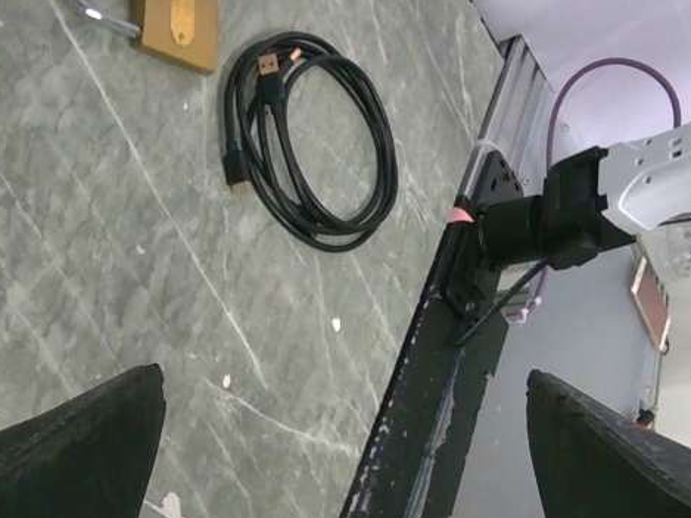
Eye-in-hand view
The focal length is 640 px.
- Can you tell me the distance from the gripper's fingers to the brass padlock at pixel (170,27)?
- 30.9 centimeters.
